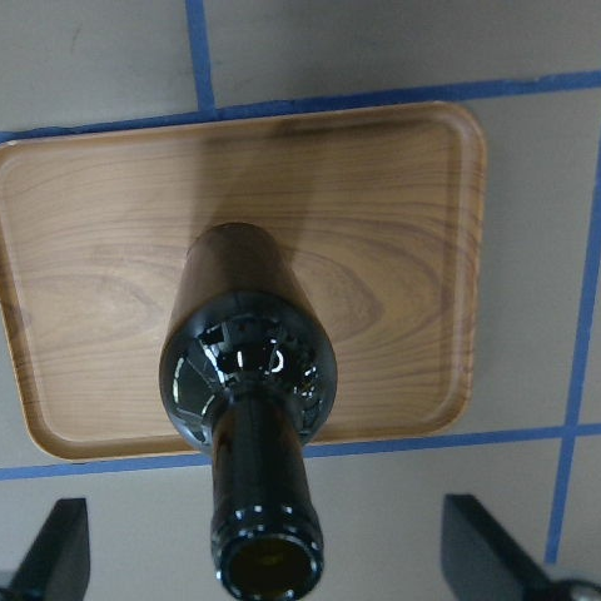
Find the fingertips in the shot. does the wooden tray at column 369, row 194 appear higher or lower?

In the shot, the wooden tray at column 369, row 194 appears higher than the fingertips.

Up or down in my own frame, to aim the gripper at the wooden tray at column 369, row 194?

You'd move up.

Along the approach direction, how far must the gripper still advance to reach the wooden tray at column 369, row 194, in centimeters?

22.5 cm or so.

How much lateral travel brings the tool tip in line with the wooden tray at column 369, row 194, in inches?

From here, 3.4 in right.

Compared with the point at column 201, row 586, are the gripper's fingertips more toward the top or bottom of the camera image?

The gripper's fingertips are closer to the top edge than the point at column 201, row 586.

